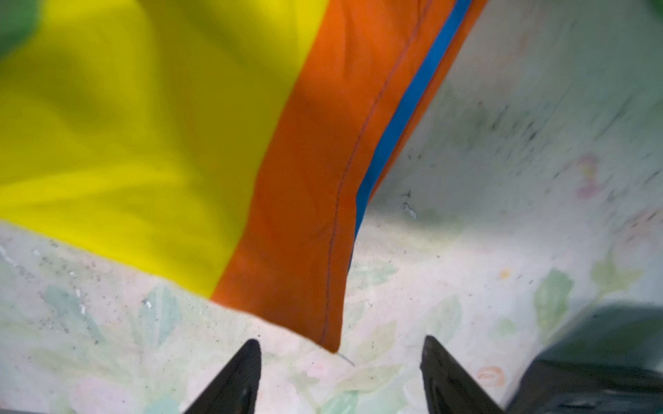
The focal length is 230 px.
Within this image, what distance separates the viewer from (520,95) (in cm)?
11.8

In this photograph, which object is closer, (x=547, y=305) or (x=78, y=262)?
(x=78, y=262)

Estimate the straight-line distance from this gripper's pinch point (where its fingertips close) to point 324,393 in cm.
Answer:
12.3

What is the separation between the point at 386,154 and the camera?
120 mm

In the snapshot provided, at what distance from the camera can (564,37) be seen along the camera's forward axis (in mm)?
110

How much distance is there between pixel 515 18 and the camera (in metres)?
0.107

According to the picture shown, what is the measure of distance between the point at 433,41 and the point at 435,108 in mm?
27

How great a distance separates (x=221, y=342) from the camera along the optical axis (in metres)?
0.163

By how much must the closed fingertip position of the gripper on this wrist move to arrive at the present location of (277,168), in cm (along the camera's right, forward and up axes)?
(-2.8, 2.2, 7.1)

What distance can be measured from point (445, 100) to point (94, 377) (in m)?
0.290

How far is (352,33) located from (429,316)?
164 millimetres

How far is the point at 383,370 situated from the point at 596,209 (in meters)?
0.172

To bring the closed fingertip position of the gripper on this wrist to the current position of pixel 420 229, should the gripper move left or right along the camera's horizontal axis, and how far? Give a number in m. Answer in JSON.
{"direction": "right", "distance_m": 0.052}

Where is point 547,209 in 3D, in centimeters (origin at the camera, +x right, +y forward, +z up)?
(12.7, 14.0, 0.2)

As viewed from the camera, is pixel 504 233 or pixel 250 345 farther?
pixel 504 233

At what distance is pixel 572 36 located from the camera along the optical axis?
110 millimetres

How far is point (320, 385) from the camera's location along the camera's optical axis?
181 mm

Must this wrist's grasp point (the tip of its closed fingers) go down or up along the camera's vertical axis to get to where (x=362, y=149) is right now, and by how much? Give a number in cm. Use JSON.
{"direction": "up", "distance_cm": 8.1}

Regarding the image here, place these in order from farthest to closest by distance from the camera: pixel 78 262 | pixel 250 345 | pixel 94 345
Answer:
pixel 94 345
pixel 78 262
pixel 250 345

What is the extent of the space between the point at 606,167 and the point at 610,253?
58 mm

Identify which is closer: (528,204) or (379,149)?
(379,149)

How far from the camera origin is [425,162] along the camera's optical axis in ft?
0.419

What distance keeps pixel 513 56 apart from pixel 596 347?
0.215m

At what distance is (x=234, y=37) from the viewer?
0.310 feet

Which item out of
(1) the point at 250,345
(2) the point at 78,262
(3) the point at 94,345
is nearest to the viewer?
(1) the point at 250,345

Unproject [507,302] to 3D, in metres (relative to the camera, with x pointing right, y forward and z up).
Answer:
(0.119, 0.162, -0.058)

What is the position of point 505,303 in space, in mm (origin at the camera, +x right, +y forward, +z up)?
(117, 162, -59)
